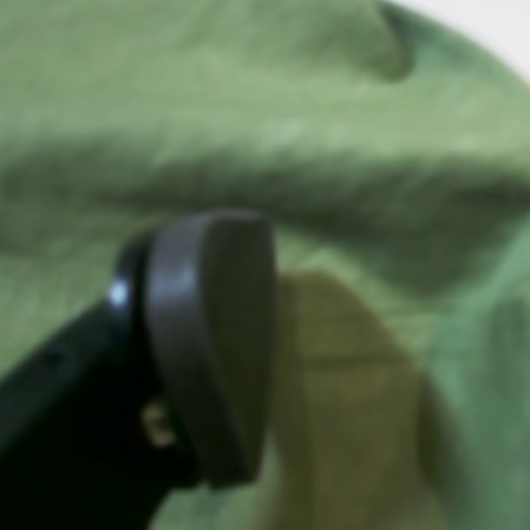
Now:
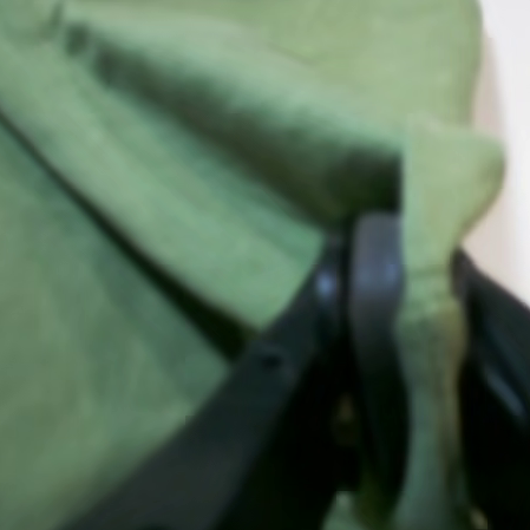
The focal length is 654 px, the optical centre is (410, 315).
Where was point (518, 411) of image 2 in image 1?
on the gripper
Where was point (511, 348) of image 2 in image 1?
on the gripper
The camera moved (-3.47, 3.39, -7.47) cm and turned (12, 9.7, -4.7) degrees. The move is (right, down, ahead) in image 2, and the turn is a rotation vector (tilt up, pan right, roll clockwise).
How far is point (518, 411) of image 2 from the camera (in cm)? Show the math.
Match in image 1: it moves with the camera, so can't triangulate
Depth by eye ≈ 8.1 cm
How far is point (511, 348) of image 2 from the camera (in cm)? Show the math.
Match in image 1: it moves with the camera, so can't triangulate
Depth by eye ≈ 8.9 cm
